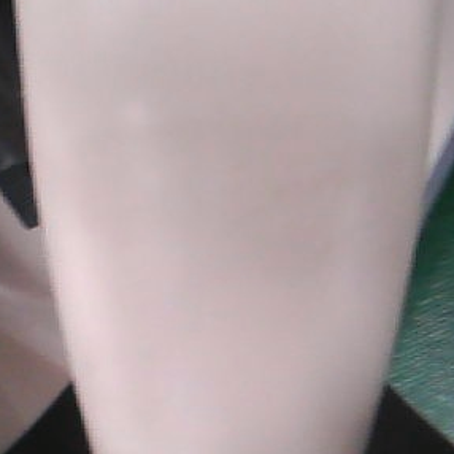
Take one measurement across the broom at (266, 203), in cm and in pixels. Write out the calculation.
Actual span ≈ 4.0 cm
Endpoints: (38, 203), (421, 203)
Span in the image = 421 - 38 = 383 px
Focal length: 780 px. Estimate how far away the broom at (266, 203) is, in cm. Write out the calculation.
Depth = focal length * actual span / span in the image = 780 * 4.0 / 383 = 8.1 cm
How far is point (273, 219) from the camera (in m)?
0.08
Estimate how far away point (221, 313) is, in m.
0.08
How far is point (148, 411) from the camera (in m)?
0.09
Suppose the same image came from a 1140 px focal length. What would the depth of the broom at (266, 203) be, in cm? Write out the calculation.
Depth = focal length * actual span / span in the image = 1140 * 4.0 / 383 = 11.9 cm
